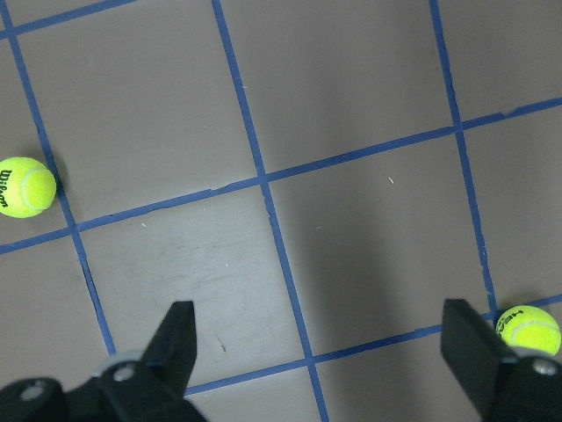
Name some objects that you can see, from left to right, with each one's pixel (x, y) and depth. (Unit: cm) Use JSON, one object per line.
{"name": "yellow tennis ball", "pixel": [27, 187], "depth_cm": 43.9}
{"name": "yellow tennis ball", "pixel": [526, 326], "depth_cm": 46.0}

